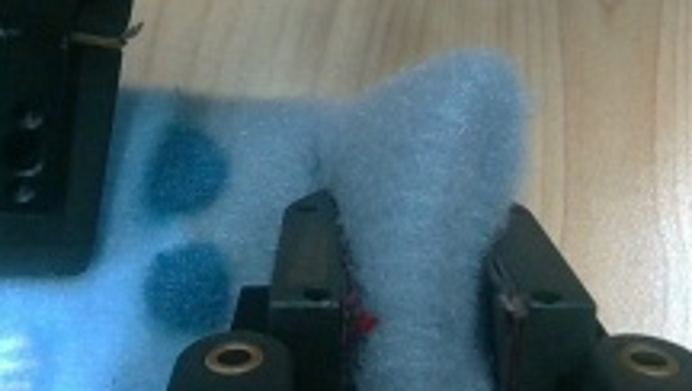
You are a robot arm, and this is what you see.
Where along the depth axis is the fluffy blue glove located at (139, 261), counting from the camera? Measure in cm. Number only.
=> 10.2
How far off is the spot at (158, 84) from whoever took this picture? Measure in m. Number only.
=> 0.200
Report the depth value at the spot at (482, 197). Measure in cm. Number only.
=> 9.1
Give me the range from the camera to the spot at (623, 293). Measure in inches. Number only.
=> 5.9
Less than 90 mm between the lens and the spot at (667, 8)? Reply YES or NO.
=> NO
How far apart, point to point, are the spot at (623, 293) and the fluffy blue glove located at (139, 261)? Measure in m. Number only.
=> 0.103
